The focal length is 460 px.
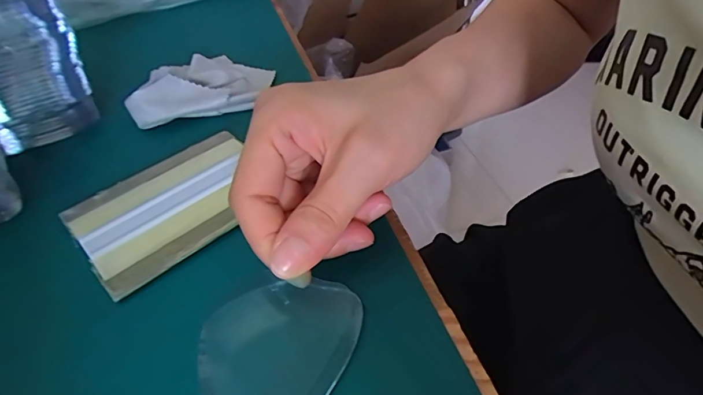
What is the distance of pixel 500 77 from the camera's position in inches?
10.71

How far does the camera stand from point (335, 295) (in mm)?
190

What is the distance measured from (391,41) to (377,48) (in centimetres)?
4.8

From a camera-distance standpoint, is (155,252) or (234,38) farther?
(234,38)

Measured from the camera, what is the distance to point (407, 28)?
113.7cm

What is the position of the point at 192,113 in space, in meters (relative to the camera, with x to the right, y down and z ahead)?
(-0.104, -0.055, 0.298)

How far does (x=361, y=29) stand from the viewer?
104.4cm

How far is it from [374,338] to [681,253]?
13.5 centimetres

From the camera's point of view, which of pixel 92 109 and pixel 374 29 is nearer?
pixel 92 109

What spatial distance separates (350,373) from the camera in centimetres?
17.3

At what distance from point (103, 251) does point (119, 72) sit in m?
0.341

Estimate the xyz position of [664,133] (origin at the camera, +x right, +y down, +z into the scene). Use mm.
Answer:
(124, -25, 180)

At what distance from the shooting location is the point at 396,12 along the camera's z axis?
1.094 metres

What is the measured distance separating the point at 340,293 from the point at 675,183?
0.139 meters

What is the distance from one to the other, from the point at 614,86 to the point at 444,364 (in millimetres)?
142

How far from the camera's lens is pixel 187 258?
21.6 centimetres

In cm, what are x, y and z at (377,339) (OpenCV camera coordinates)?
(1.0, 5.7, 18.2)

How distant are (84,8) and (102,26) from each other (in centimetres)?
2.1

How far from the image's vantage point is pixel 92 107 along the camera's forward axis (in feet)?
1.001

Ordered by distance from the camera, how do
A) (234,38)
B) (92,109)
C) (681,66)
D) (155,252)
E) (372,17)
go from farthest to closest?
(372,17) > (234,38) > (92,109) > (155,252) > (681,66)

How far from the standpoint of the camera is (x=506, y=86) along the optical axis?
0.283m

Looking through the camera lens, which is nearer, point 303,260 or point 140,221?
point 303,260

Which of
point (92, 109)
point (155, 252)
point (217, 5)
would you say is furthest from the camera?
point (217, 5)
